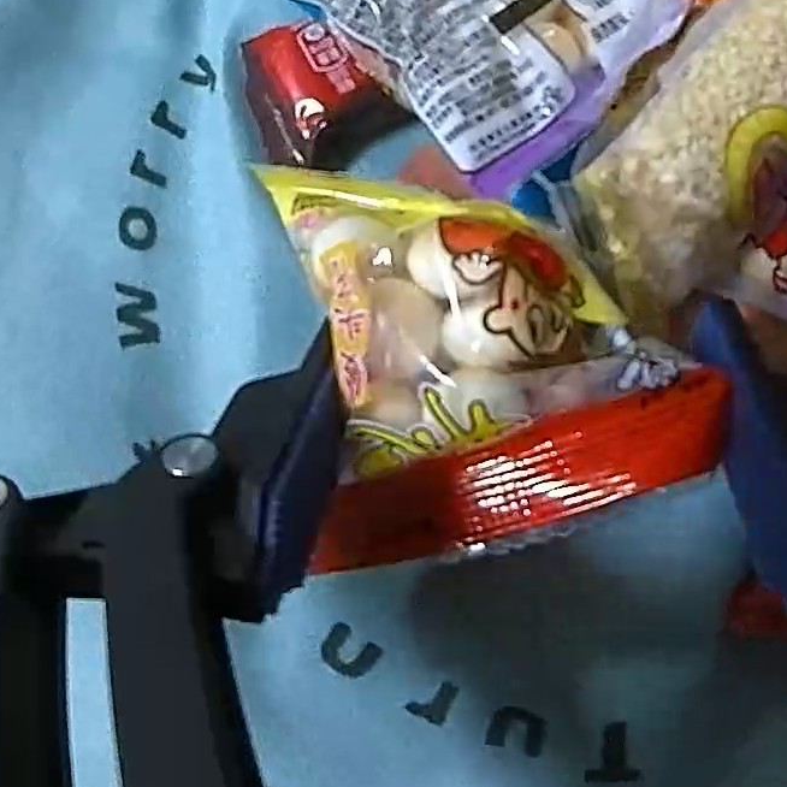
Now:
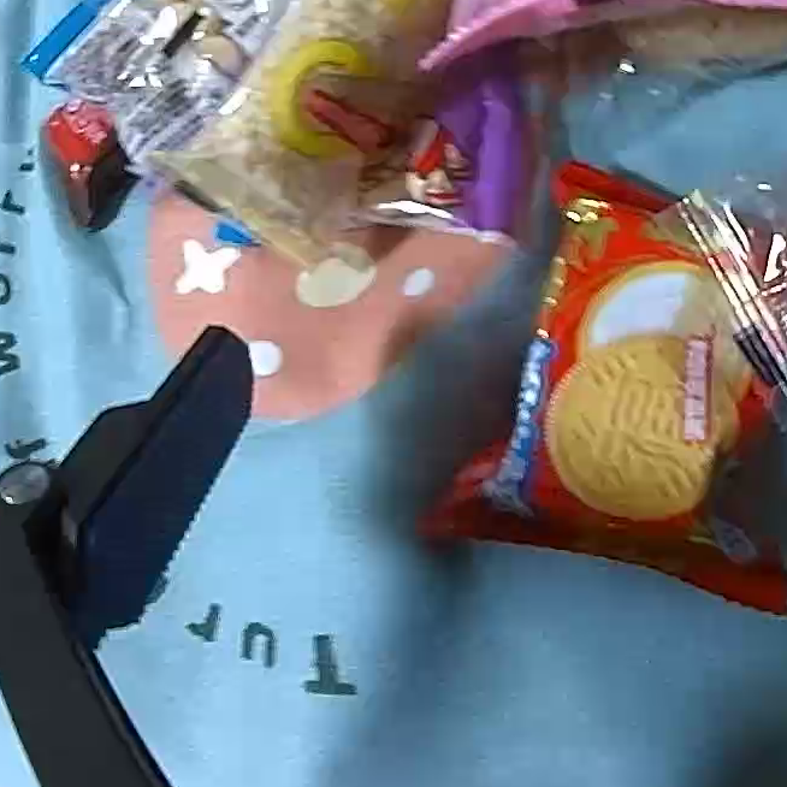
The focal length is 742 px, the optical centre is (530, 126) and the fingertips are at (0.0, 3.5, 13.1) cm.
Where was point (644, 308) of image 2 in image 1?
out of view
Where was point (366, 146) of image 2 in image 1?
[757, 219]
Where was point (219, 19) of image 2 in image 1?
[567, 8]
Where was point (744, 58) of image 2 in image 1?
out of view
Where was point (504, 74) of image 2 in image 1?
out of view
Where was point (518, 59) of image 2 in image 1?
out of view
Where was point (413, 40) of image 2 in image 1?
out of view
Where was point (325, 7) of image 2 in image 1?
[776, 69]
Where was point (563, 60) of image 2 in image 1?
out of view
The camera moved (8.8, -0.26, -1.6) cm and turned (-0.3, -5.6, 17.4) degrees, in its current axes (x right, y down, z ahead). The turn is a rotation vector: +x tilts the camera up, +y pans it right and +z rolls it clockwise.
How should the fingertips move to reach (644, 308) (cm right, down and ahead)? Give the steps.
In image 1: out of view, so can't triangulate
Depth by eye: about 12.2 cm
Right of the camera = (x - centre x) * depth / focal length = (644 - 530) * 12.2 / 742 = 1.9 cm
Down from the camera = (y - centre y) * depth / focal length = (308 - 126) * 12.2 / 742 = 3.0 cm
From the fingertips = (right, down, depth) - fingertips = (1.9, 3.0, 12.2) - (0.0, 3.5, 13.1) = (1.9, -0.5, -0.9) cm
Is that point where the fingertips would close? yes
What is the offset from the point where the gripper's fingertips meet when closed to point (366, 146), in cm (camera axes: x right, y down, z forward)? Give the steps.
In image 1: (757, 219)
Lens distortion: small
Corrected for the turn = (757, 219) rotated by (0.3, 5.6, -17.4) degrees = (856, 133)
Shift in x = 856 - 366 = 490 px
Pixels from centre = 856 - 530 = 326 px
Depth = (focal length * move right - pixels from centre * move ahead) / shift = (742 * 8.8 - 326 * (-1.6)) / 490 = (6529.6 - (-521.6)) / 490 = 7051.2 / 490 = 14.4 cm
Right of the camera = (x - centre x) * depth / focal length = (366 - 530) * 14.4 / 742 = -3.2 cm
Down from the camera = (y - centre y) * depth / focal length = (146 - 126) * 14.4 / 742 = 0.4 cm
From the fingertips = (right, down, depth) - fingertips = (-3.2, 0.4, 14.4) - (0.0, 3.5, 13.1) = (-3.2, -3.1, 1.3) cm
Is that point where the fingertips would close? no
